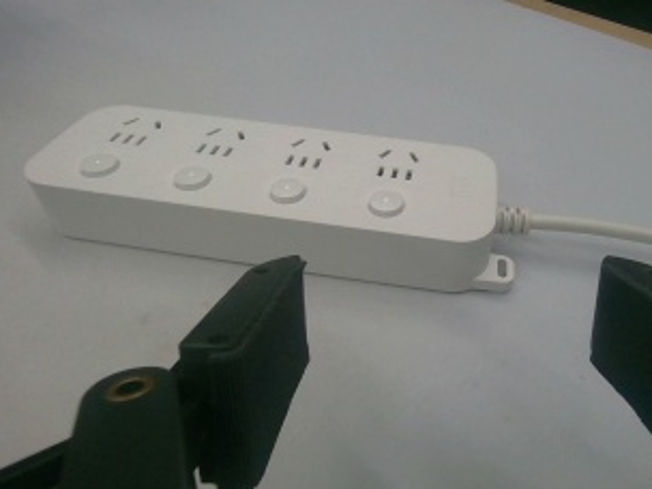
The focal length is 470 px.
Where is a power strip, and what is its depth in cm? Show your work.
Position in the image: (206, 187)
Edges: (29, 164), (495, 224)
Size in pixels = √((495 - 29)² + (224 - 164)²) = 470 px
Actual size ≈ 20.2 cm
Distance from the camera = focal length × actual size / size in pixels = 470 × 20.2 / 470 = 20.2 cm
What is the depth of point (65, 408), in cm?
15.9
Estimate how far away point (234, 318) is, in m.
0.076
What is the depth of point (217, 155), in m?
0.213
